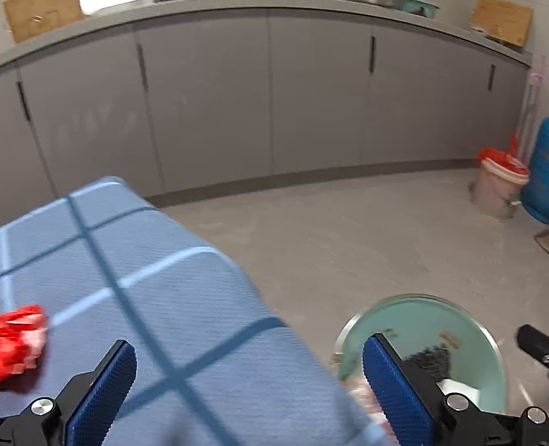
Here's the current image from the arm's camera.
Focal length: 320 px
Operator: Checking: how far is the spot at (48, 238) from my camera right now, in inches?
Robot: 11.6 in
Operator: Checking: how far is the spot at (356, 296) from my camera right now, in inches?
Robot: 34.8 in
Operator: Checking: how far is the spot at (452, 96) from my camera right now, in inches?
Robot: 50.3 in
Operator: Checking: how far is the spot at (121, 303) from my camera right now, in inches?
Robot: 9.0 in
